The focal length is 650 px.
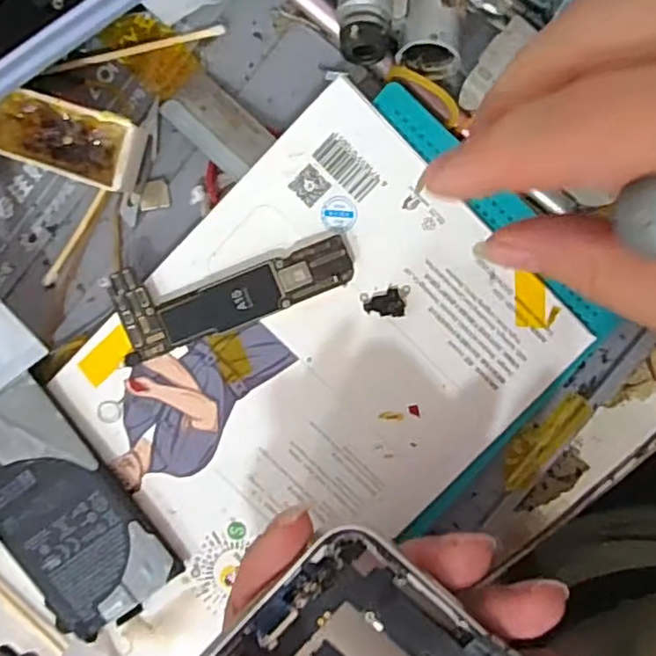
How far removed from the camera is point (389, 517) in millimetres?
220

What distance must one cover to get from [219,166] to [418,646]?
0.156 m

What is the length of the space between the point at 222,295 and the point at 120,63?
8.3 cm

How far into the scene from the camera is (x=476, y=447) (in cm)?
21.9

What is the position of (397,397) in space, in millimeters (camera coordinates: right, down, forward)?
(23, 23, 218)

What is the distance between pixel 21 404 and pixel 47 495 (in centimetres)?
3.1

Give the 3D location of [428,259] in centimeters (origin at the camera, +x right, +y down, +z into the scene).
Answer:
(3.3, -2.2, 21.3)

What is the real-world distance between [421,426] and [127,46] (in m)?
0.158

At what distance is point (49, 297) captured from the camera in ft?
0.720

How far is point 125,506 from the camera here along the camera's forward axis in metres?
0.216

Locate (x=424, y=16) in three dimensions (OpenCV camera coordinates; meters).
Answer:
(0.029, -0.093, 0.194)

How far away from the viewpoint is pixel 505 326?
21.5 centimetres

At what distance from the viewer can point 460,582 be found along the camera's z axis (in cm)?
18.0

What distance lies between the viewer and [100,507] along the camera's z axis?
0.702 feet

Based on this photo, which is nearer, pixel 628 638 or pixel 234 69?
pixel 234 69

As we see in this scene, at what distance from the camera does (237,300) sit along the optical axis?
8.23 inches

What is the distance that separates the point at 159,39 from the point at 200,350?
103mm

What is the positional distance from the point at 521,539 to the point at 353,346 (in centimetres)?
9.5

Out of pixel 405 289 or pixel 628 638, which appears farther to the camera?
pixel 628 638

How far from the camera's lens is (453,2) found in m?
0.195
